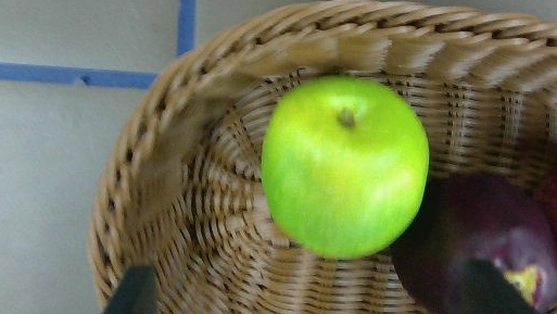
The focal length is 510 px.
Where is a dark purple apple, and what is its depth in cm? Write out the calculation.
Position in the image: (472, 215)
Opposite edges: (392, 259), (552, 237)
Size in pixels = √((552 - 392)² + (259 - 237)²) = 162 px
True size ≈ 7.8 cm
Distance = focal length · true size / size in pixels = 510 · 7.8 / 162 = 24.6 cm
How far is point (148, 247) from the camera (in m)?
0.267
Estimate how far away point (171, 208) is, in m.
0.283
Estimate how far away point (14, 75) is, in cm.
29.4
